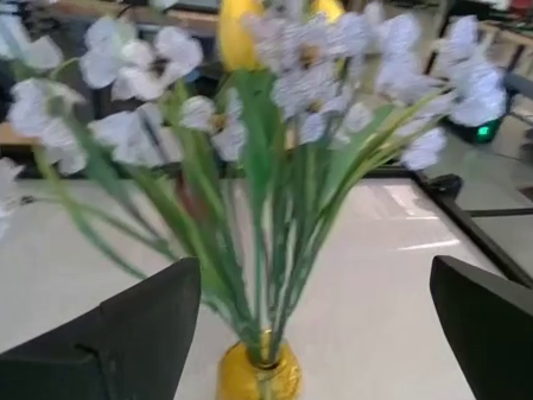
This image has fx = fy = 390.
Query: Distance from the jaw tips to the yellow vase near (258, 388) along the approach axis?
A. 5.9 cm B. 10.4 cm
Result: B. 10.4 cm
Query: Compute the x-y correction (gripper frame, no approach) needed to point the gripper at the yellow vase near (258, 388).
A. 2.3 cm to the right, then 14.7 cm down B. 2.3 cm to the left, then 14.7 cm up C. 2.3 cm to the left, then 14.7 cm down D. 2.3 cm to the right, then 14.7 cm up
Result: C. 2.3 cm to the left, then 14.7 cm down
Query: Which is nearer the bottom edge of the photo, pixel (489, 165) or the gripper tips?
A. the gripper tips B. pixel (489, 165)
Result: A. the gripper tips
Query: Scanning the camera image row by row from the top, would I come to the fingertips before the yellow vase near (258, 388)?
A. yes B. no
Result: A. yes
